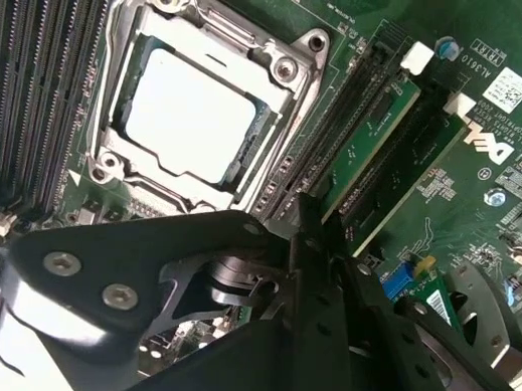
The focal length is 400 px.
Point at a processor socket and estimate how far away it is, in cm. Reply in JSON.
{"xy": [198, 112], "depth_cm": 15.1}
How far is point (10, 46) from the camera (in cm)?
15.2
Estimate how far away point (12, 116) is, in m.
0.167
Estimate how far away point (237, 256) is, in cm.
11.1
